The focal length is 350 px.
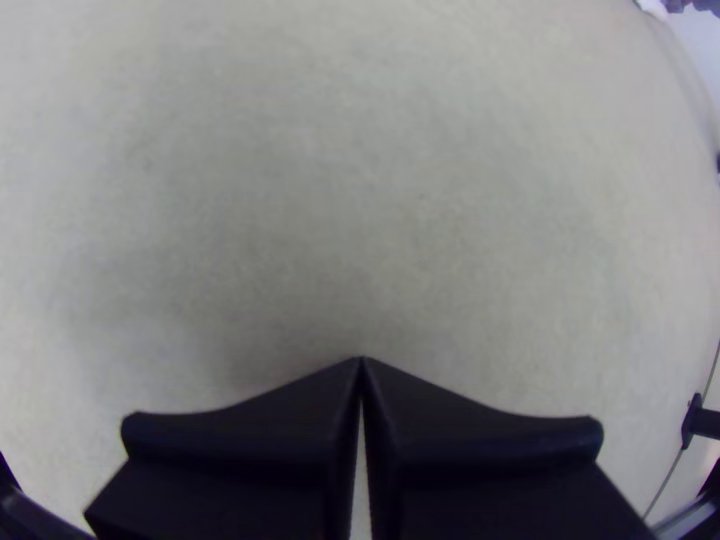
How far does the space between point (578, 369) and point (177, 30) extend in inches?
9.71

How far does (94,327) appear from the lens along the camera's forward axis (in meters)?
0.093

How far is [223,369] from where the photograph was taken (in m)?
0.105

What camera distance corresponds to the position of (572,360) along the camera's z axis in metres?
0.145

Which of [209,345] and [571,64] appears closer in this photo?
[209,345]

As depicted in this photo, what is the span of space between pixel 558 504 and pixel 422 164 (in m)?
0.120

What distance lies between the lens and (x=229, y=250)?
0.108m

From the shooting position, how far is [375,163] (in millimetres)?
123

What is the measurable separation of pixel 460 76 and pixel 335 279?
11.0cm

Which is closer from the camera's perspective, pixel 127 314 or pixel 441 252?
pixel 127 314

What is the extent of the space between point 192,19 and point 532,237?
0.180m

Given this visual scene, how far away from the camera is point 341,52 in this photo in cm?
12.3

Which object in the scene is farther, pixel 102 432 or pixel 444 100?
pixel 444 100

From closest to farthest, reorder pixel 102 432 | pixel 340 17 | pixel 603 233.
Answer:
pixel 102 432, pixel 340 17, pixel 603 233

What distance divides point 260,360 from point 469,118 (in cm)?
12.9

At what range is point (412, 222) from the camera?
0.125m

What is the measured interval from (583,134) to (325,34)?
15.1 centimetres

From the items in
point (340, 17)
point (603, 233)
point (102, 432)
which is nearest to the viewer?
point (102, 432)

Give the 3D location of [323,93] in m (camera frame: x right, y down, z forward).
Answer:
(-0.014, -0.068, 0.120)

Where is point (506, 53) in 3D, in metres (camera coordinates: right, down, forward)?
(0.079, -0.118, 0.148)

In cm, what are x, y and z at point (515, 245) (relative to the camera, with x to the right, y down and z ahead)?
(6.7, -1.1, 13.8)

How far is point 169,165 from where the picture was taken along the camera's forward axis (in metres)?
0.103

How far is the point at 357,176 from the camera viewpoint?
0.397 ft
